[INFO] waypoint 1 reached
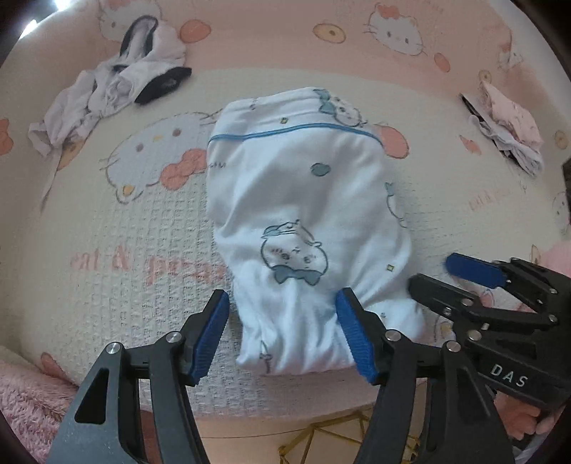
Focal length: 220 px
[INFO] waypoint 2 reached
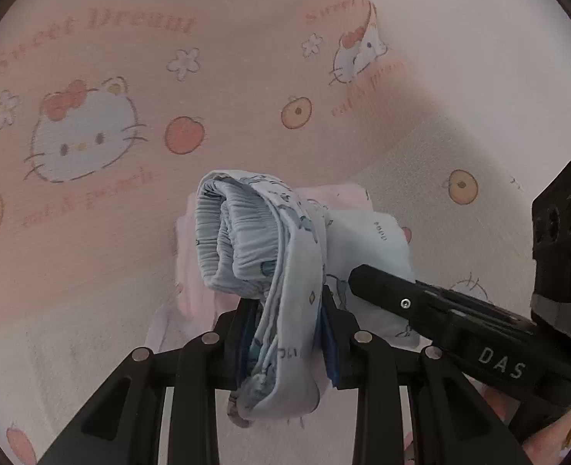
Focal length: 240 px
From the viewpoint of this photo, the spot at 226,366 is 2.6 inches away.
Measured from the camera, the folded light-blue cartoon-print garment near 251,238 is 3.4 inches away.
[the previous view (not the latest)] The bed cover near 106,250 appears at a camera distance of 5.5 inches.
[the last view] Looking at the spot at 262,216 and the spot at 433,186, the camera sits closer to the spot at 262,216.
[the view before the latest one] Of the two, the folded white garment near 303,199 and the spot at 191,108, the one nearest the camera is the folded white garment near 303,199.
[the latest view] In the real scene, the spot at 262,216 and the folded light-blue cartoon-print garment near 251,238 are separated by 0.4 inches, point to point.
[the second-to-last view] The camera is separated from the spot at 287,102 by 4.9 inches.
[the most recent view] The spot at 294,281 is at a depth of 3.2 inches.
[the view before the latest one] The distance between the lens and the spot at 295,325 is 3.9 inches.
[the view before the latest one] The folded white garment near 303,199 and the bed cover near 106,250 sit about 6.4 inches from each other.
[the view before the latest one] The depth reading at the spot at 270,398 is 4.4 inches.
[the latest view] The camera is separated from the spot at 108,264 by 8.1 inches.
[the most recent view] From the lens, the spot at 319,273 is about 3.6 inches away.
